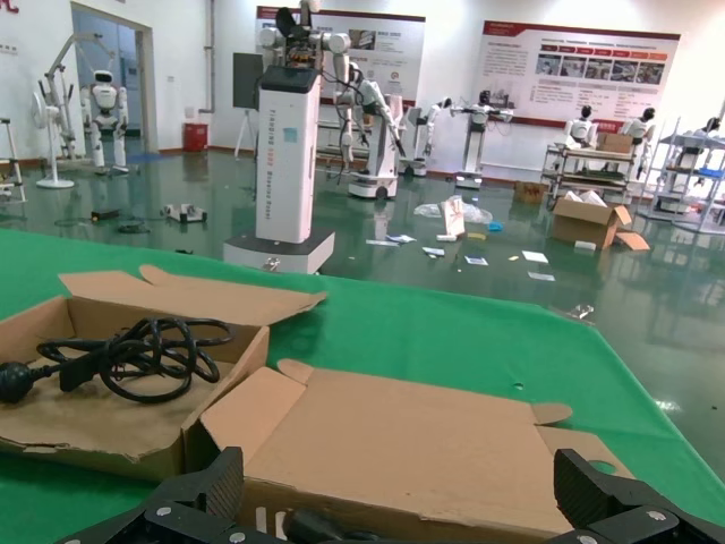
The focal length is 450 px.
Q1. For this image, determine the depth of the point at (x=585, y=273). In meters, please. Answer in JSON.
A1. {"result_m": 3.636}

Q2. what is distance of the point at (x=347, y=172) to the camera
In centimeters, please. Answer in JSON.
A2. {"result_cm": 579.8}

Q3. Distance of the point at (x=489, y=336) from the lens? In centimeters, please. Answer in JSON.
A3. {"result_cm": 63.8}

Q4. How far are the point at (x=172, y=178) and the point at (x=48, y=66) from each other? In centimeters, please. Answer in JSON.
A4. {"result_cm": 173.5}

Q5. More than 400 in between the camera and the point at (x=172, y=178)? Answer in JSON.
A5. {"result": false}

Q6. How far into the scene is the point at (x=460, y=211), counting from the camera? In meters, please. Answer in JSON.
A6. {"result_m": 4.321}

